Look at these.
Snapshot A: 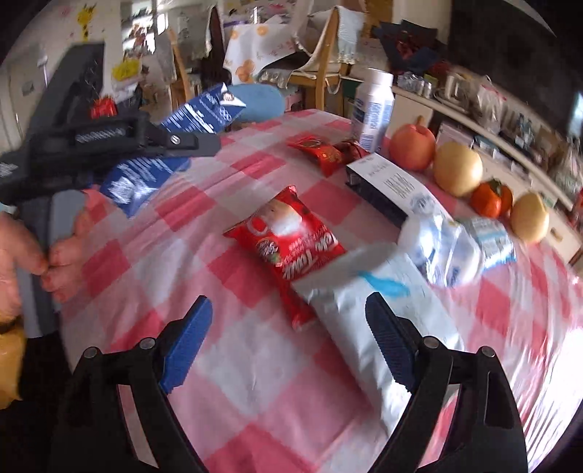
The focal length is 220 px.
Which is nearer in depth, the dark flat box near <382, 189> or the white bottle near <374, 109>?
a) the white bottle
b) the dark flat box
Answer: b
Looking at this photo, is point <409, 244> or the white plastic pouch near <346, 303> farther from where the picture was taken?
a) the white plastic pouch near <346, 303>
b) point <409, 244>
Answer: b
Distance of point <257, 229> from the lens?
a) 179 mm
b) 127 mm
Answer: a
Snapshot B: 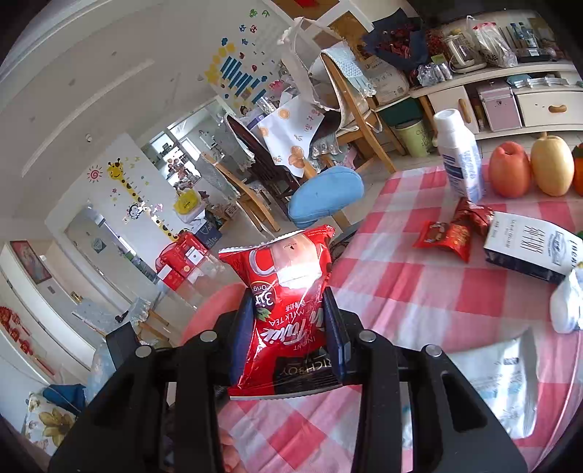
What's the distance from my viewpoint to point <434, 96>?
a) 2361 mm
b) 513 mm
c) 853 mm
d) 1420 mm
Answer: c
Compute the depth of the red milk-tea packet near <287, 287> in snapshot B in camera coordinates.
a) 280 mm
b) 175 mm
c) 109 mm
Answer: c
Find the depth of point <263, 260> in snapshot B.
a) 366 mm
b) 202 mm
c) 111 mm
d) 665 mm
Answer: c
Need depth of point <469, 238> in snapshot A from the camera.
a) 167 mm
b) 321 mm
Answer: a
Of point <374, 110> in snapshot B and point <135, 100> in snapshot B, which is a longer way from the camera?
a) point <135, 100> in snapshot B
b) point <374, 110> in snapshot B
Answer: a
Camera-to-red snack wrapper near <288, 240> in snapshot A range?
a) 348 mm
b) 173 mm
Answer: b
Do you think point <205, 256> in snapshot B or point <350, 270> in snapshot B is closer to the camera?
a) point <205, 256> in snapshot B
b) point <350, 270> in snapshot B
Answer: b
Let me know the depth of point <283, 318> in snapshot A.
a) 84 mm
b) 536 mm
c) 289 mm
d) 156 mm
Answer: d
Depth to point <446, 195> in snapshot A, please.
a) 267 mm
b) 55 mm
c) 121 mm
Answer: a
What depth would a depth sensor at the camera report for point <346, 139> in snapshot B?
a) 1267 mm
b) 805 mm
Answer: a
